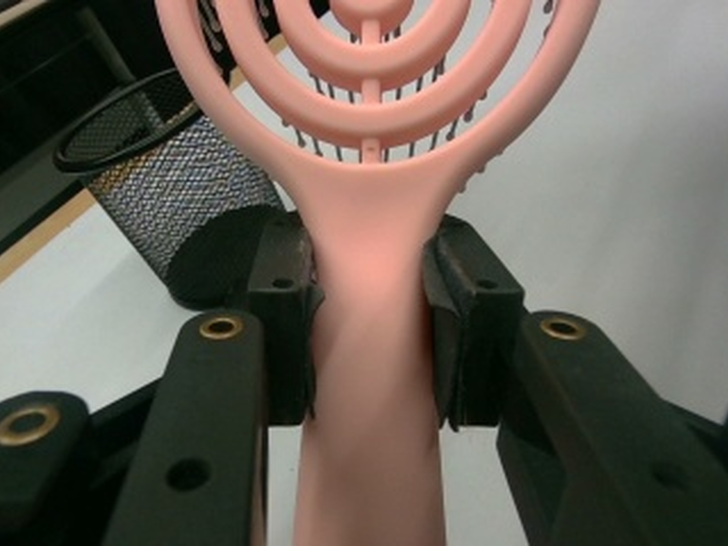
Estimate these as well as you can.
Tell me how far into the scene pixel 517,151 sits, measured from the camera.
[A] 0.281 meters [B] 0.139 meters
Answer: A
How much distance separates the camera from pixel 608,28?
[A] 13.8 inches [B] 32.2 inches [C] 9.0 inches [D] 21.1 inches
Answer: A
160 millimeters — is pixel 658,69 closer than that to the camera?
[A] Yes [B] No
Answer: B
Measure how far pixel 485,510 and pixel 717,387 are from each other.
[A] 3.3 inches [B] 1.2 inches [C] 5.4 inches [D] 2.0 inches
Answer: A
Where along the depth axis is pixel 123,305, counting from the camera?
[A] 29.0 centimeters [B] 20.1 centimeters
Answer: A
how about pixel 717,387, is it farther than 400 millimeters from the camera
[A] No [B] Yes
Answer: A
